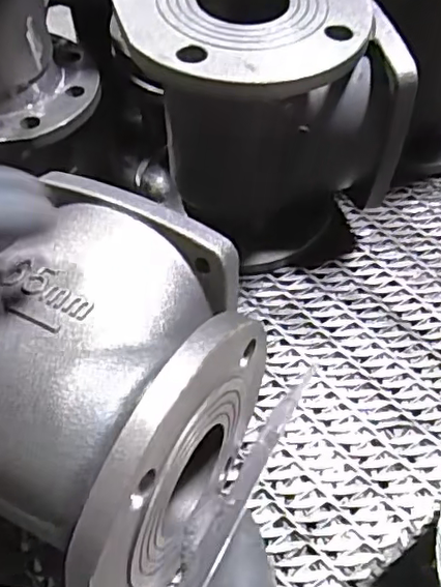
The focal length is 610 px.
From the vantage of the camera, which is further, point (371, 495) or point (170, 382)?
point (371, 495)

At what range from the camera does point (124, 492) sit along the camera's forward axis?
259mm

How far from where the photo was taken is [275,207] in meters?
0.541

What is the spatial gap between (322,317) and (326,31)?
8.64 inches

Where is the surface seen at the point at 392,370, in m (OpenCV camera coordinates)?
(0.137, 0.061, 0.477)

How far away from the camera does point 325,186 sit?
20.11 inches

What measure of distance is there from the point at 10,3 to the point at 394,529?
533 millimetres

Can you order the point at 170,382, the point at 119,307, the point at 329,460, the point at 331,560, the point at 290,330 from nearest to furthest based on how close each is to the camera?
1. the point at 170,382
2. the point at 119,307
3. the point at 331,560
4. the point at 329,460
5. the point at 290,330

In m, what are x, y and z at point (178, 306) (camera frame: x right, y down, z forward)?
(-0.023, 0.008, 0.352)

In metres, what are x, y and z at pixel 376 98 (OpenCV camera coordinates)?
(0.113, -0.141, 0.442)

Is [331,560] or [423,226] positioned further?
[423,226]

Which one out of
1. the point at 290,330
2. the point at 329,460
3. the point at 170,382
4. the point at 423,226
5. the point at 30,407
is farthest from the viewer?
the point at 423,226

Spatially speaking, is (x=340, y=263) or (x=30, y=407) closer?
(x=30, y=407)

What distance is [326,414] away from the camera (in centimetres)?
45.6

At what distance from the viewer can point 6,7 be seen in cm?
55.9

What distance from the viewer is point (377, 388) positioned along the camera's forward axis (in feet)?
1.536

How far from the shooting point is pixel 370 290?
0.527 m

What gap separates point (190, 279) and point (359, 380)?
0.593ft

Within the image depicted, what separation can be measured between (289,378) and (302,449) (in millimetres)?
59

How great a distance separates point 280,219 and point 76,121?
0.229 metres

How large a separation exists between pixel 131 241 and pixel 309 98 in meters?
0.165

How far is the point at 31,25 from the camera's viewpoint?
57.5 cm

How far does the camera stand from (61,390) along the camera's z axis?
0.977 feet
